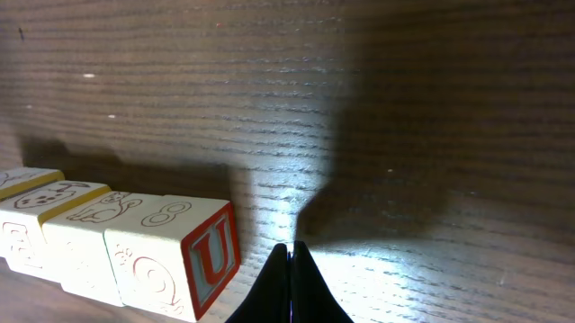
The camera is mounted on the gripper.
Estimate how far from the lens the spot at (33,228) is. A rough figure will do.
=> 10 cm
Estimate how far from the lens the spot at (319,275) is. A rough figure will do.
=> 7 cm
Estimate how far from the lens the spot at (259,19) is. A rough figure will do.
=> 9 cm
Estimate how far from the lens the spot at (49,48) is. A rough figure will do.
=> 12 cm
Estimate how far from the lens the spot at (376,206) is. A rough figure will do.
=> 9 cm
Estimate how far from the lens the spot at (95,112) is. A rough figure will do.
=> 12 cm
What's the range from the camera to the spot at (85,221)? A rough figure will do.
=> 10 cm
